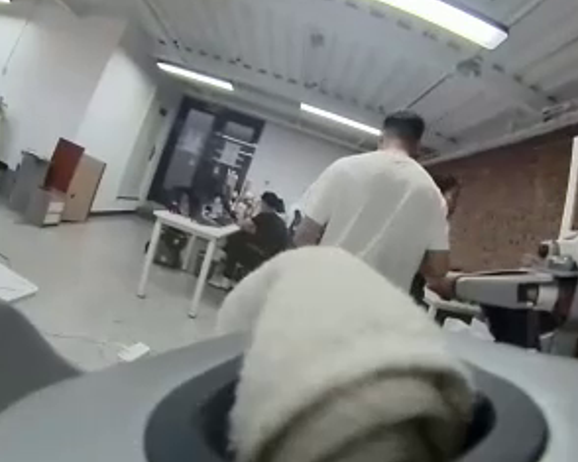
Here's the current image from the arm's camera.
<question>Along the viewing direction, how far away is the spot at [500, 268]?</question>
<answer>241.3 centimetres</answer>
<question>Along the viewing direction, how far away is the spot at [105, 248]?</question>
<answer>327.6 centimetres</answer>
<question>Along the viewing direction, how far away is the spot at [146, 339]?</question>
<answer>195.3 centimetres</answer>
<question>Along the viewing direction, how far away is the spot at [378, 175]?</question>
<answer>93.8 centimetres</answer>
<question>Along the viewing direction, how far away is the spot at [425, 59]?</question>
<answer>199.6 centimetres</answer>
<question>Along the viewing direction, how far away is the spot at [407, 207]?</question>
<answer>91.8 centimetres</answer>
